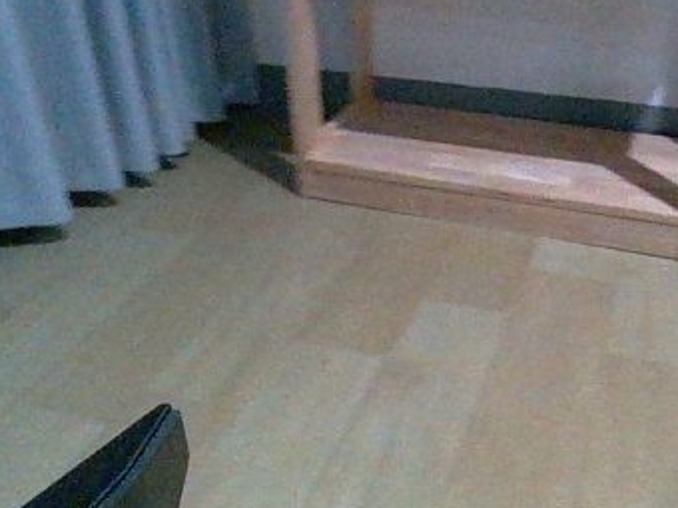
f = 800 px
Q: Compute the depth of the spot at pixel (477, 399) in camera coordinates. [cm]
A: The camera is 86.0cm from the spot at pixel (477, 399).
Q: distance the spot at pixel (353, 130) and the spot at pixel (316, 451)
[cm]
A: Close to 70.1cm.
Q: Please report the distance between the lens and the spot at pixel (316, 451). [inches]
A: Roughly 31.8in from the viewpoint.
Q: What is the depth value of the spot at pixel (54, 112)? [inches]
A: Maybe 47.6in.
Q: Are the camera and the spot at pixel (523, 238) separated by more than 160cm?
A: No
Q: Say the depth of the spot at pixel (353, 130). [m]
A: 1.374m or so.
